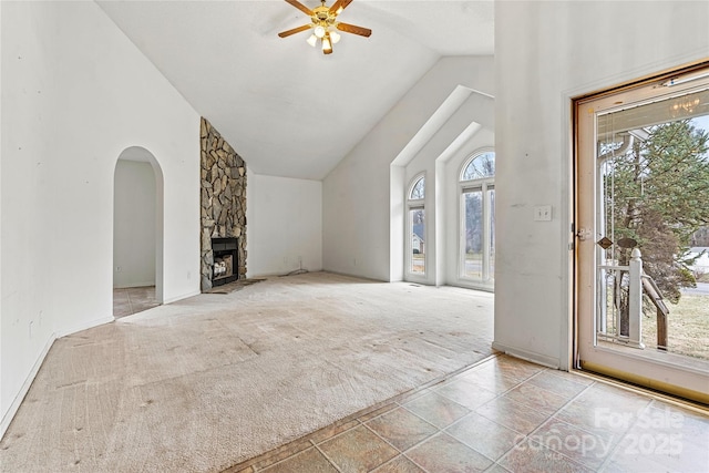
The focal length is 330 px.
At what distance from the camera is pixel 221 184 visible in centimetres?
609

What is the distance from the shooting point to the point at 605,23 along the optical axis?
2.20 m

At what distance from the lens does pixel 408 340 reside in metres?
3.11

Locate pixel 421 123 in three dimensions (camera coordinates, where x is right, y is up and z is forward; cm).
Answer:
(121, 204, 593)

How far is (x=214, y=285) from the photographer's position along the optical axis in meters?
5.96

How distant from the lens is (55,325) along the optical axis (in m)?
3.18

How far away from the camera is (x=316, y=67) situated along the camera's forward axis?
16.6 feet

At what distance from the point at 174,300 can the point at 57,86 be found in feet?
9.59

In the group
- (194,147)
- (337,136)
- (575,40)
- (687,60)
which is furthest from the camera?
(337,136)

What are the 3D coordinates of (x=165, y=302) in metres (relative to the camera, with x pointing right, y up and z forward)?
(-2.69, -0.95, 4.67)

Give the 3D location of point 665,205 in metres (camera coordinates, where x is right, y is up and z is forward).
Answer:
(2.01, 0.20, 2.12)

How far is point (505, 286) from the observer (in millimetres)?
2764

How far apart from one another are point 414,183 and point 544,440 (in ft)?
18.0

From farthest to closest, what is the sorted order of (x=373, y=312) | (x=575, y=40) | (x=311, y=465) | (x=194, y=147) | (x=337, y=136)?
(x=337, y=136) → (x=194, y=147) → (x=373, y=312) → (x=575, y=40) → (x=311, y=465)

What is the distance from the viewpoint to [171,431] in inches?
66.5

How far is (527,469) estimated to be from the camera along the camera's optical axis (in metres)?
1.41

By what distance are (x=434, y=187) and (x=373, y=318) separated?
3.22 metres

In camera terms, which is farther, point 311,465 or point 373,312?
point 373,312

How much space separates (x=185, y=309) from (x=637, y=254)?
476 cm

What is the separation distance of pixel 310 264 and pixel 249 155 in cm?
308

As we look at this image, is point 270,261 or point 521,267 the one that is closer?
point 521,267

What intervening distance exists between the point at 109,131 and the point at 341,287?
161 inches

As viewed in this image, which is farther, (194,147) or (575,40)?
(194,147)
